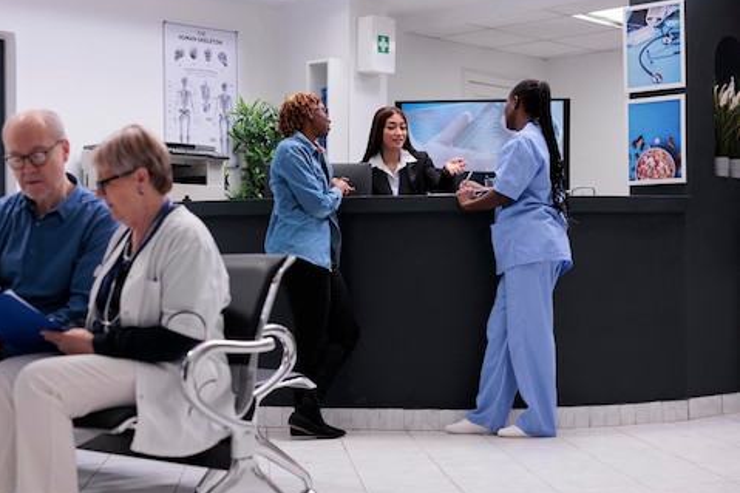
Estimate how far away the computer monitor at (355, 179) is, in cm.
554.7
